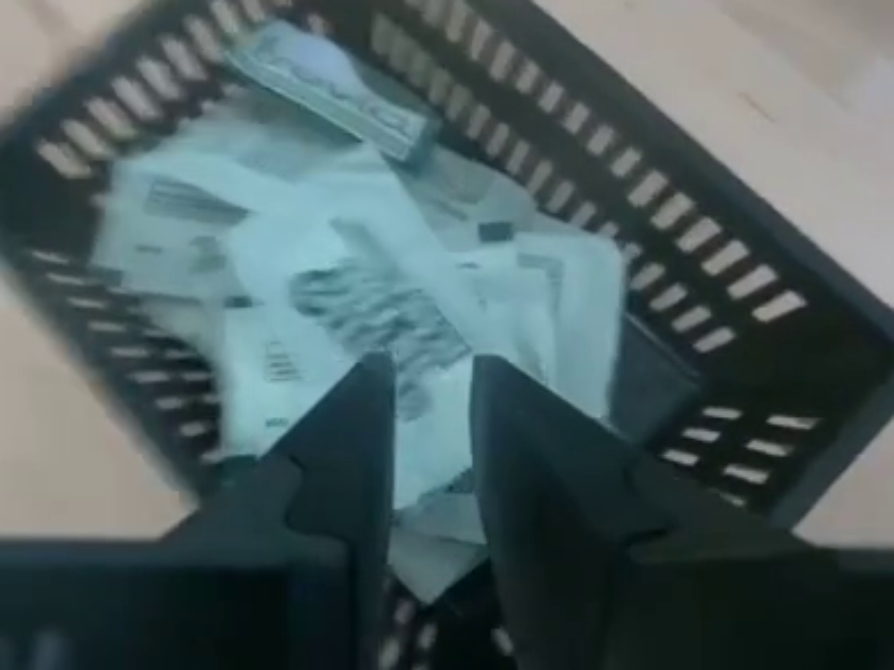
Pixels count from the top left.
Distance from the jaw tips to the bin at pixel (730, 281) along the approach axis? Answer: 1.9 inches.
Is the gripper's aim off the packets at pixel (319, 304) by no more than 0.3 inches? Answer: Nope.
How big is the sideways gap from the hand to the bin at pixel (730, 281), and which way? Answer: Right by 2.6 inches.
Estimate how much forward motion is left before the fingertips draw even with the packets at pixel (319, 304). Answer: 1.5 inches.
